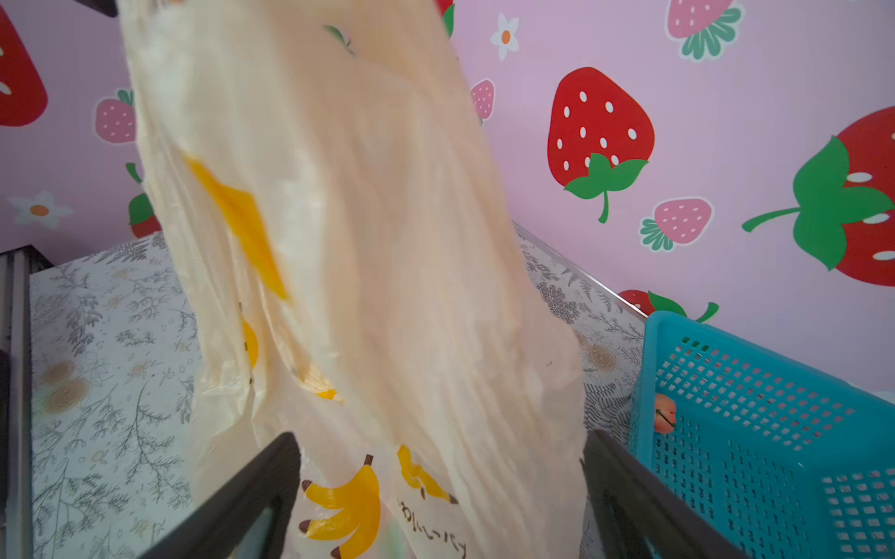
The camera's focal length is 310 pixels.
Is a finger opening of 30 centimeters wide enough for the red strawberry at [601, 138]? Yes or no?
yes
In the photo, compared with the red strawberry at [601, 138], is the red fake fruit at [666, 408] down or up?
down
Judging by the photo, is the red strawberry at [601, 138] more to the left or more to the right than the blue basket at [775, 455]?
left
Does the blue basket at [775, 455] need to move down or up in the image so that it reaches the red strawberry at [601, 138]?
up
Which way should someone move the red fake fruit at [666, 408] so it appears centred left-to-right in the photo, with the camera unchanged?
left
